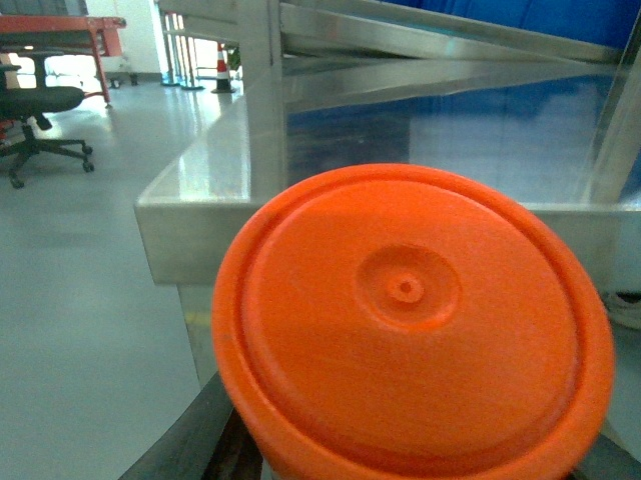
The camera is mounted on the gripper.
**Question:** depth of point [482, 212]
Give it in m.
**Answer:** roughly 0.064 m

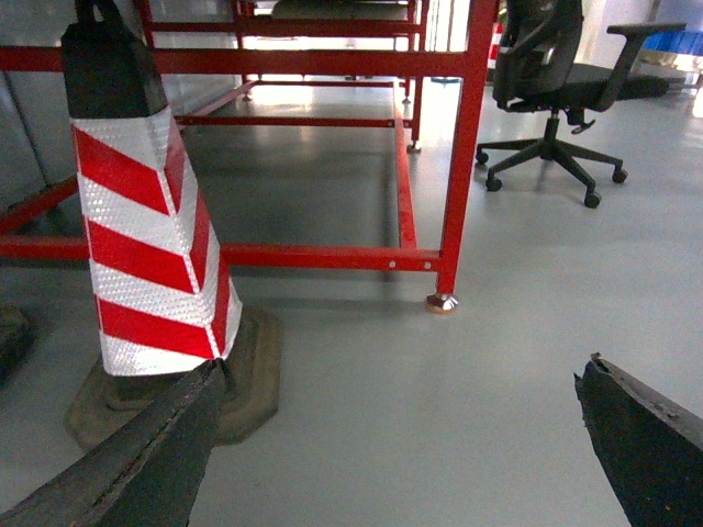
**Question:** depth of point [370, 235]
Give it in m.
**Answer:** roughly 1.403 m

